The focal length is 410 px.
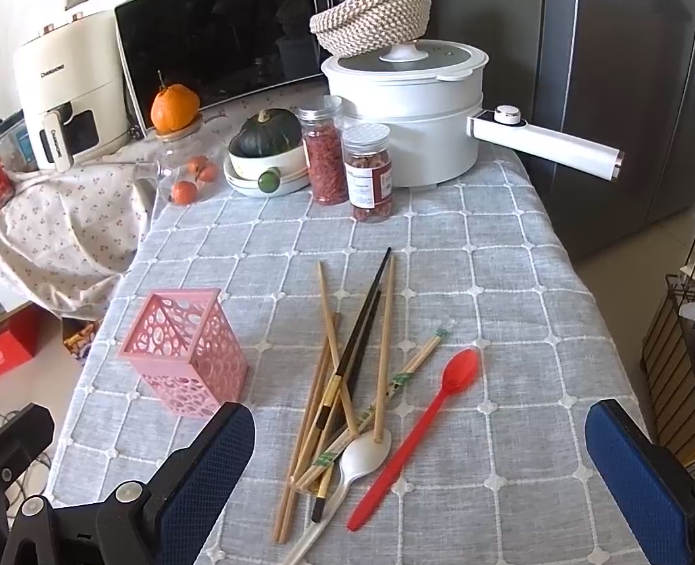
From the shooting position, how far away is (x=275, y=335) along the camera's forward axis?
0.41 meters

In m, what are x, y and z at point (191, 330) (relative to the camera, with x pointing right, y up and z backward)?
(-0.149, -0.044, -0.364)

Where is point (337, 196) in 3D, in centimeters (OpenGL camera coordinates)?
(-1.6, 11.9, -55.8)

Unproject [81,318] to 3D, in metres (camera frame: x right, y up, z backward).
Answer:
(-0.585, -0.073, -0.742)

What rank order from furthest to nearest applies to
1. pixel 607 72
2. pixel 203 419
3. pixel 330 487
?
pixel 607 72 > pixel 203 419 > pixel 330 487

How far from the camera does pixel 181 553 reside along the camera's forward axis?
6.7cm

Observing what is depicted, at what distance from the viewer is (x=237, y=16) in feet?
1.82

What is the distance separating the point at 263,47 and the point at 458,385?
24.51 inches

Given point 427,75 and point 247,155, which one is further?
point 247,155

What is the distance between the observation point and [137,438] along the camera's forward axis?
0.34 meters

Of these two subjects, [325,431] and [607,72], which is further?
[607,72]

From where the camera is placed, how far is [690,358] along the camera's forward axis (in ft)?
1.28

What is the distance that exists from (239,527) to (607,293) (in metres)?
0.81

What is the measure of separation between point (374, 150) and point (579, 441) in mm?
370

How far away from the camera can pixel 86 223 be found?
2.176 feet

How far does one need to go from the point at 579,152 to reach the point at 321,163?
1.076 feet

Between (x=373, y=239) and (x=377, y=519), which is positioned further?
(x=373, y=239)

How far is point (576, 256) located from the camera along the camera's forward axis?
0.77 m

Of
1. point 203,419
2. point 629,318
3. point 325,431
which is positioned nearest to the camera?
point 325,431

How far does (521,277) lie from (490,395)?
15.5cm

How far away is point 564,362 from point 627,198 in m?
0.62

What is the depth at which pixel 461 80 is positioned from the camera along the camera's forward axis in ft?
1.45

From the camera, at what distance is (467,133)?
50.2 centimetres
